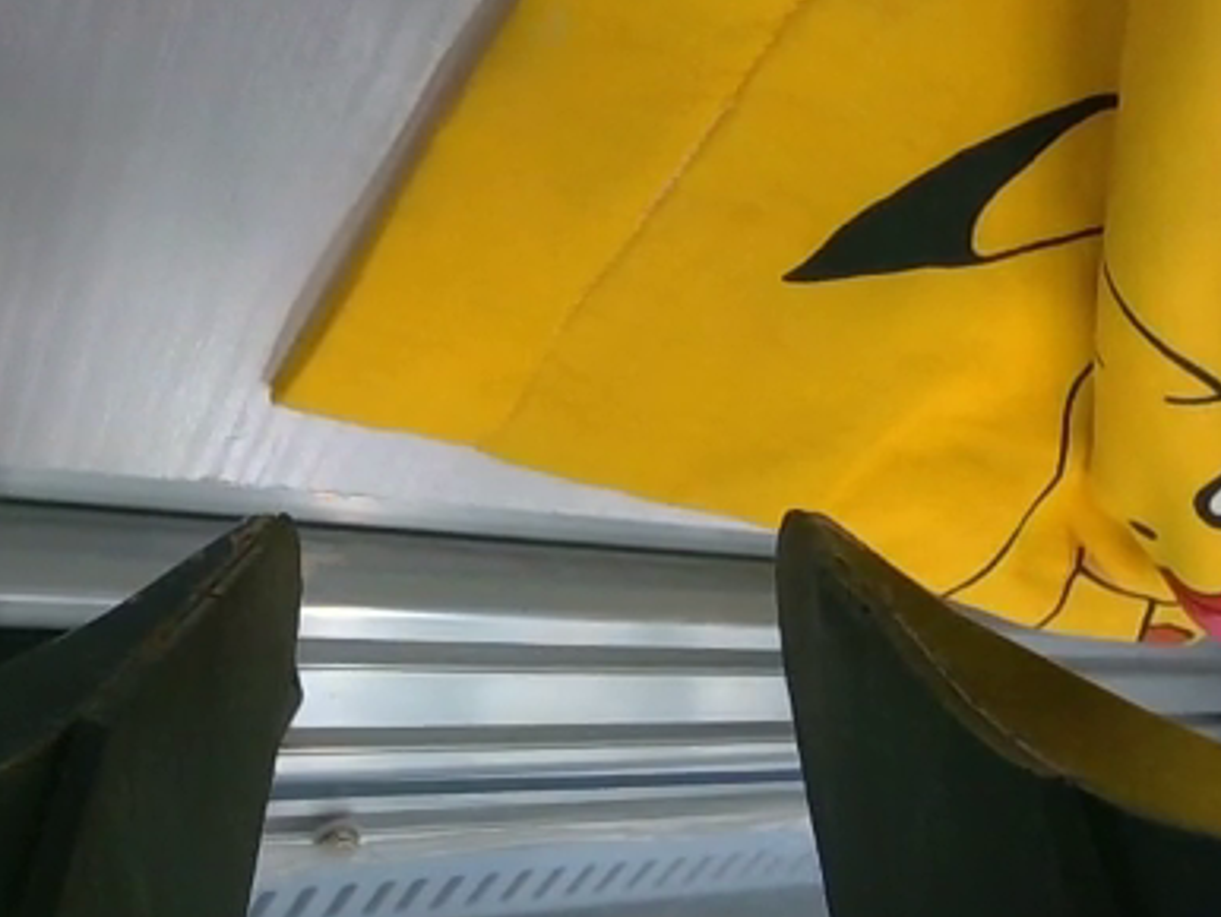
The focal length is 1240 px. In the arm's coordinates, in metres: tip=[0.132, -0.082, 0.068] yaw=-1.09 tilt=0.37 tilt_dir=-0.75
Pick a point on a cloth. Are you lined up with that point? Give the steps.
Cloth: at (979, 153)
Going straight down, the gripper lands at: (407, 257)
Error right in the image ≈ 0.100 m
Error up in the image ≈ -0.003 m
Image right, in the arm's axes = (cos(yaw), sin(yaw)) = (cos(-1.09), sin(-1.09)) = (0.462, -0.887)
Image up, in the arm's axes = (-sin(yaw), cos(yaw)) = (0.887, 0.462)
Move = error right × image right + error up × image up = 0.100 × (0.462, -0.887) + (-0.003) × (0.887, 0.462) = (0.044, -0.090) m
New position = tip + move = (0.132, -0.082) + (0.044, -0.090) = (0.176, -0.172) m
Length of the move = √(0.044² + (-0.090)²) = 0.100 m
Lined up (within 0.02 m)? 0.100 ≥ 0.02, so no
